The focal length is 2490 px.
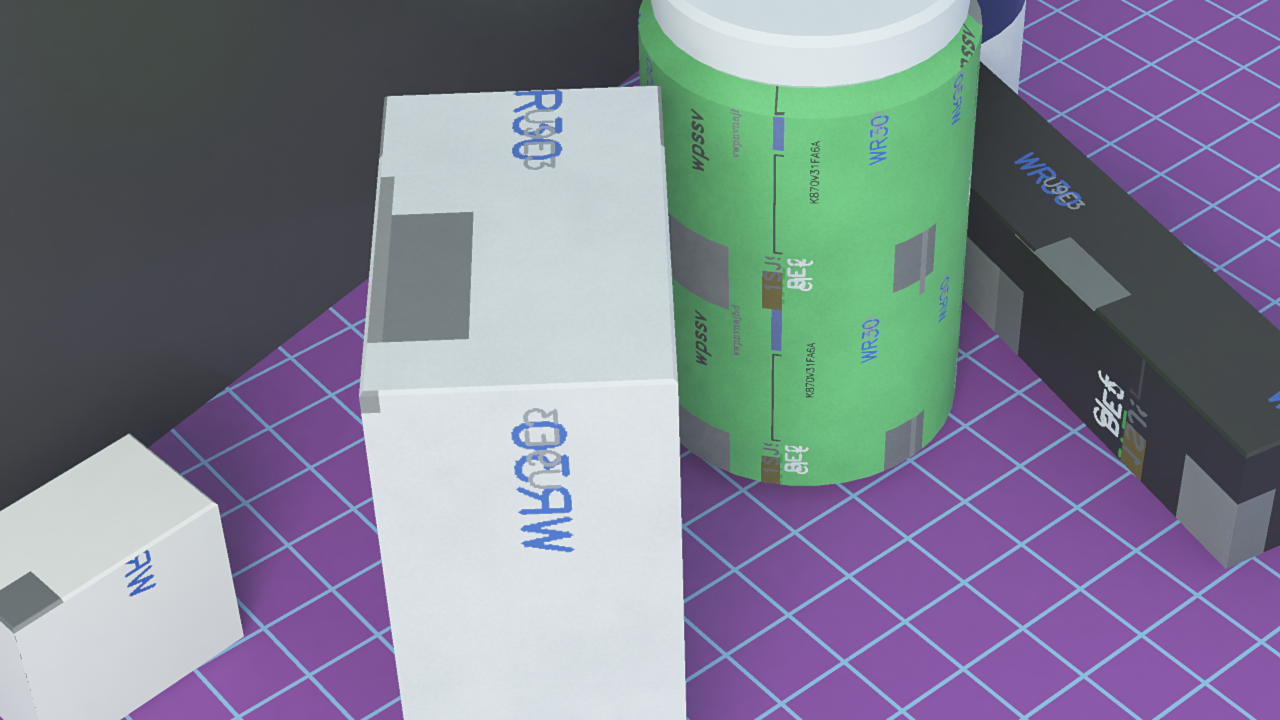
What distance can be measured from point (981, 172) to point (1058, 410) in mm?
73

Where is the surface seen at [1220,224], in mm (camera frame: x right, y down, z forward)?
(179, -42, 770)

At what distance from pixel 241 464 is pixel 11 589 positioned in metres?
0.113

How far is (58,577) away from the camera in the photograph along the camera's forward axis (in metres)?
0.601

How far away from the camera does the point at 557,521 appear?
1.694 feet

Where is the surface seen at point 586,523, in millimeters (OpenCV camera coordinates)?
(-11, 34, 517)

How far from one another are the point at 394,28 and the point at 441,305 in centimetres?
23.1

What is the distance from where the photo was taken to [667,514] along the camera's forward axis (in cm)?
51.6

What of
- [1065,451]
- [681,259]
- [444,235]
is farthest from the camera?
[1065,451]

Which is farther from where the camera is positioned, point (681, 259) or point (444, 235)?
point (681, 259)

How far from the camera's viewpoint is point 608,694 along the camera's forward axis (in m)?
0.553

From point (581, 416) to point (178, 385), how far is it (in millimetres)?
243

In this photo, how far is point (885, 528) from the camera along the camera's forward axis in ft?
2.218

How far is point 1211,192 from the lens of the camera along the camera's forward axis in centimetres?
78.2

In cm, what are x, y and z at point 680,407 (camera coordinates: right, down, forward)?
(1.1, 1.3, 68.6)

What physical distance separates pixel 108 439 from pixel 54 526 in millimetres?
80

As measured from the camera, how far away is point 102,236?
2.158 feet

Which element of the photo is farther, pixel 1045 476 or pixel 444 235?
pixel 1045 476

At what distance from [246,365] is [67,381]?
2.84 inches

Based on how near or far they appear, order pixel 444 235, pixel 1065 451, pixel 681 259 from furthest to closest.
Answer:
pixel 1065 451, pixel 681 259, pixel 444 235

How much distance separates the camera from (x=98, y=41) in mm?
628

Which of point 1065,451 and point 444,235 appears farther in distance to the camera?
point 1065,451

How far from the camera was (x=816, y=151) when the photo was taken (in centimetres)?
60.6
